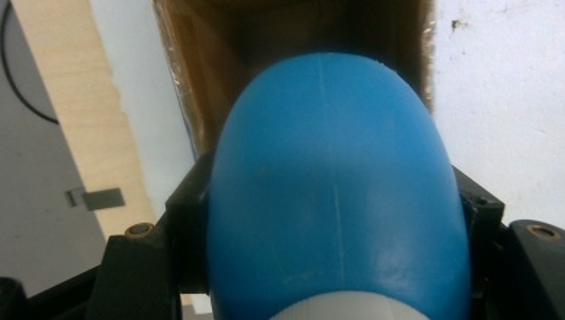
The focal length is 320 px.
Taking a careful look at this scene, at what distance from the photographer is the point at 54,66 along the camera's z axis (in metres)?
0.309

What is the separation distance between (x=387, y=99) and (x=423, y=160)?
0.017 m

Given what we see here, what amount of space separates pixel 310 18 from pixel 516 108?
199mm

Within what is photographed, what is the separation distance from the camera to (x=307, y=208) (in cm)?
6.5

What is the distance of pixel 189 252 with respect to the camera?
7.8cm

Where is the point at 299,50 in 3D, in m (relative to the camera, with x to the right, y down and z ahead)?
(0.015, -0.094, 0.270)

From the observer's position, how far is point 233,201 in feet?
0.236

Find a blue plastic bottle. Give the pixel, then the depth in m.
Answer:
(336, 204), 0.065 m

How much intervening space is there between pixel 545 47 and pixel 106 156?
1.383 feet

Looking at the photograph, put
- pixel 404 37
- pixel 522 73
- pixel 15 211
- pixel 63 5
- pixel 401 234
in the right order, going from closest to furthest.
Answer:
pixel 401 234
pixel 404 37
pixel 522 73
pixel 63 5
pixel 15 211

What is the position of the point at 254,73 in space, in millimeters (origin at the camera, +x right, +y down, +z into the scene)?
(-24, -76, 278)

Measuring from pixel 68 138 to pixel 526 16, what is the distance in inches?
17.36

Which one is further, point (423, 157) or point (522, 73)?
point (522, 73)

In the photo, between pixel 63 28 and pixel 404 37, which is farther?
pixel 63 28

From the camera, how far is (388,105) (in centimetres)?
7.6

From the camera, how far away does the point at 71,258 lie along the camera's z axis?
44.57 inches

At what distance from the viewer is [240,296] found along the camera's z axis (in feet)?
0.214

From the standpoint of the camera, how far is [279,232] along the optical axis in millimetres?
65
